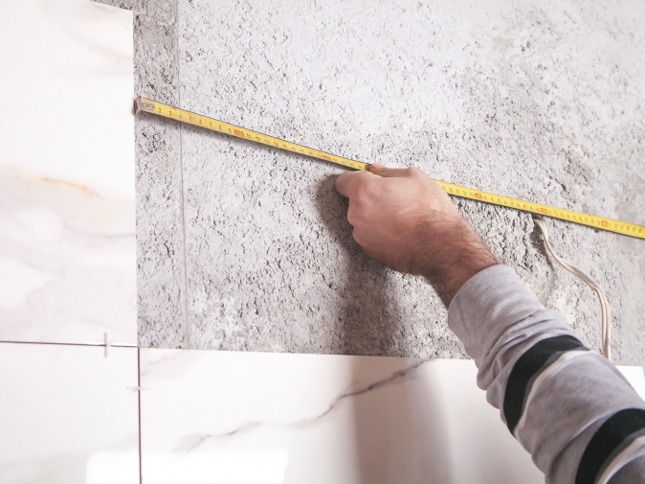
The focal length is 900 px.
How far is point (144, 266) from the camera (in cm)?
73.6
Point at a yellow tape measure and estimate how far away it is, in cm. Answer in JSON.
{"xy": [361, 166], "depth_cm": 87.0}
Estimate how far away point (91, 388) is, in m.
0.67
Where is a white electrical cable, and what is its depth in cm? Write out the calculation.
Position in the image: (588, 282)
Endpoints: (539, 218), (611, 358)
Size in the image = √((611 − 539)² + (358 − 218)²) = 157 px
Physical size ≈ 16.3 cm
Depth = focal length × physical size ÷ size in the image = 900 × 16.3 ÷ 157 = 93.4 cm
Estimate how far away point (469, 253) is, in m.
0.80
